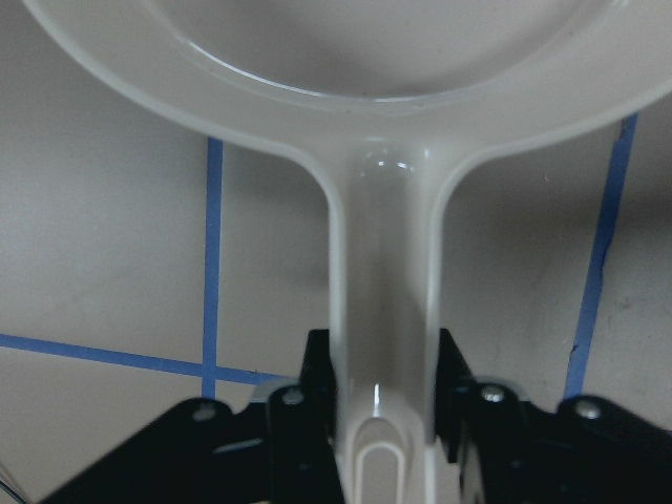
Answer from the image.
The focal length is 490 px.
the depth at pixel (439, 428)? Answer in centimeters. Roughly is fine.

Around 13 centimeters.

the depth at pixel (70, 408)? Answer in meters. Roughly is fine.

It's 0.35 meters away.

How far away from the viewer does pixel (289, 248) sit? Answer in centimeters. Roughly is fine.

32 centimeters from the camera.

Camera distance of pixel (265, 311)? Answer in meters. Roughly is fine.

About 0.33 meters.

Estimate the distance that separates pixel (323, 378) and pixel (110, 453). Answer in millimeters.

Somewhere around 51 millimeters.

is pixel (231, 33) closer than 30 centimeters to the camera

yes

